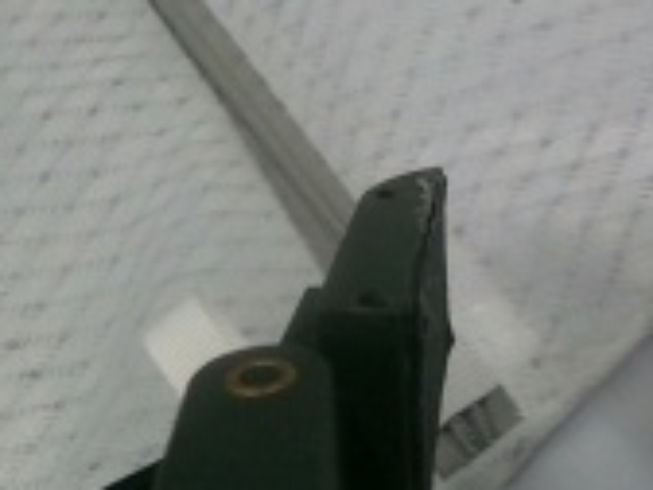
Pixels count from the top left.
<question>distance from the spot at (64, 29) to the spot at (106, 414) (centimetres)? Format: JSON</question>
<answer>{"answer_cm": 9}</answer>
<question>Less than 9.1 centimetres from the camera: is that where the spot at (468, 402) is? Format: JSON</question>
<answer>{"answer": false}</answer>
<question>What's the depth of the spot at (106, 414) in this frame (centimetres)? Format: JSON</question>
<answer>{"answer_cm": 13}</answer>
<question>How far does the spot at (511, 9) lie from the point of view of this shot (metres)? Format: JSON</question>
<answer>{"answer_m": 0.15}</answer>
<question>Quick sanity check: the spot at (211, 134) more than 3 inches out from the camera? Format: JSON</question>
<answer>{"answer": true}</answer>
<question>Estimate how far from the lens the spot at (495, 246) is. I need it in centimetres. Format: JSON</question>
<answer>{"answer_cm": 12}</answer>
